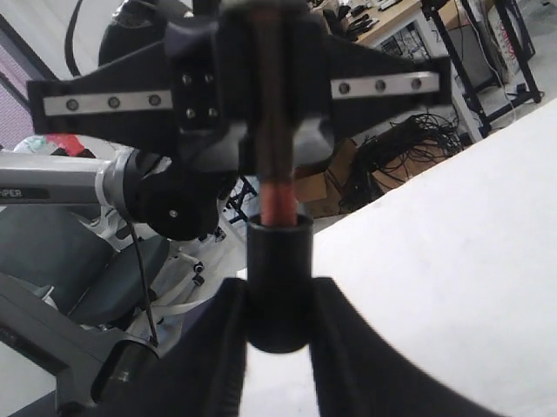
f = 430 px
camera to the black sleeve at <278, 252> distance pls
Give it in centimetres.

10.4 centimetres.

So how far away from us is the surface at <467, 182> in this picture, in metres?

0.612 metres.

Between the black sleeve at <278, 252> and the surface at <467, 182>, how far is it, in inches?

22.6 inches.

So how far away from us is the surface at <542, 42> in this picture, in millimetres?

2389 millimetres.

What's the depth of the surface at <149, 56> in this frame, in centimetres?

16.0 centimetres.

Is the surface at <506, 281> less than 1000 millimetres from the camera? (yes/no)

Yes.

